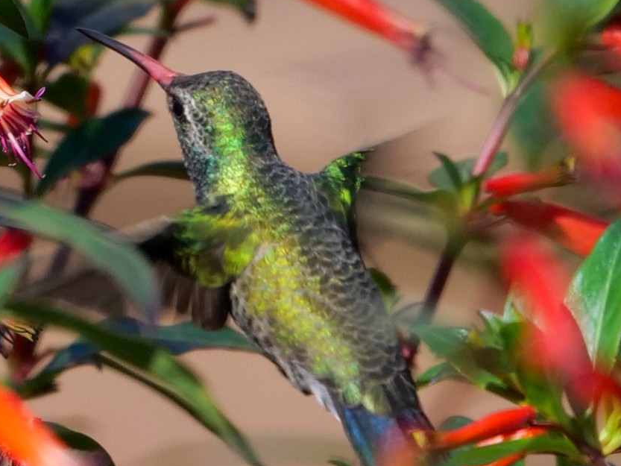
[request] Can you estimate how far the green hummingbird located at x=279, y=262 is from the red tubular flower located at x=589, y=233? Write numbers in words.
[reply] fifty-six millimetres
